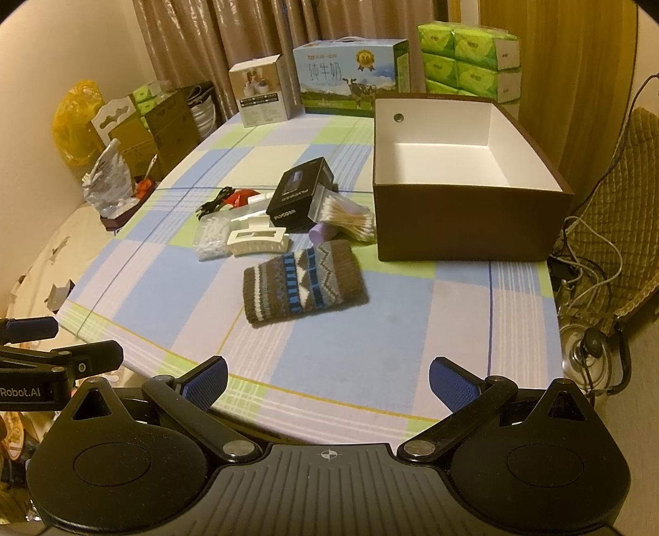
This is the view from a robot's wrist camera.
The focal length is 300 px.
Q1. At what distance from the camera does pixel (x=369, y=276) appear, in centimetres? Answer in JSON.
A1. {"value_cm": 38.3}

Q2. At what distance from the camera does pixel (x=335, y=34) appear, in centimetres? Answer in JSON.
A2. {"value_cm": 118.5}

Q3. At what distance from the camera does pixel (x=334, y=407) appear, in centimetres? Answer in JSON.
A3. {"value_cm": 28.3}

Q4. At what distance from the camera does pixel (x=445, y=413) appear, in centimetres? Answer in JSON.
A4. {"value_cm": 26.1}

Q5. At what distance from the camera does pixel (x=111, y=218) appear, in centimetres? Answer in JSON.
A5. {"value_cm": 104.1}

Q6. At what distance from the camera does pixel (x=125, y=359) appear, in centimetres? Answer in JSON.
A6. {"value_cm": 34.5}

